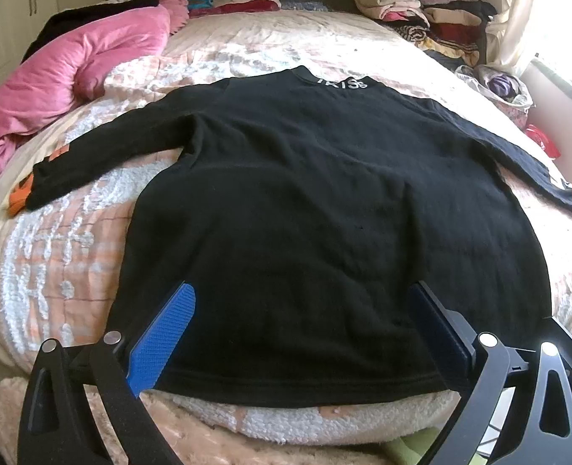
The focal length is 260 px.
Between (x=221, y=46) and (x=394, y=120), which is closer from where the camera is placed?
(x=394, y=120)

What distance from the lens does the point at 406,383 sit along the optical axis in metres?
0.15

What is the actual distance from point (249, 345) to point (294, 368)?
1.30 inches

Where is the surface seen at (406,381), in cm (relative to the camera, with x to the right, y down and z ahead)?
(8.3, 10.8, 14.8)

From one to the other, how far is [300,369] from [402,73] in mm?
633

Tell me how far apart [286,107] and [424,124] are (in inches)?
8.02

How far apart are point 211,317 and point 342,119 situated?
0.913ft

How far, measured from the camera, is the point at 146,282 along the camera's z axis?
0.534 feet

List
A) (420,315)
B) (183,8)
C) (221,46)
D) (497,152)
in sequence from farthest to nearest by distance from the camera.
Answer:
(183,8) > (221,46) > (497,152) > (420,315)

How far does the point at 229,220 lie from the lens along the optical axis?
0.19 meters

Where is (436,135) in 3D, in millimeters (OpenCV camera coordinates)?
(211, -133, 301)

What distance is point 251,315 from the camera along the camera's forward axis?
6.43 inches

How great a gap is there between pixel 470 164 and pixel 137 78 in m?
0.64

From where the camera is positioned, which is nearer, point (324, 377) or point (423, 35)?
point (324, 377)

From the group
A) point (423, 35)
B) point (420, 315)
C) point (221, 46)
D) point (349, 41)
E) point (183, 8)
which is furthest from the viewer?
point (423, 35)

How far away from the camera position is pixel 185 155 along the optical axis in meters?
0.24

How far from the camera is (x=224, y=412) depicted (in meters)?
0.15

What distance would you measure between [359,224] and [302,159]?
0.284 feet

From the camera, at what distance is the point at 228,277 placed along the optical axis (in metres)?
0.17

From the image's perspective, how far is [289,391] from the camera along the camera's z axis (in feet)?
0.49

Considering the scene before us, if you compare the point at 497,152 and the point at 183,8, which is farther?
the point at 183,8

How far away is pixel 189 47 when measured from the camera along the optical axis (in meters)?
0.60

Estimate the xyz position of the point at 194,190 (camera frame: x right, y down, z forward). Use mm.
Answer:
(-75, -33, 202)
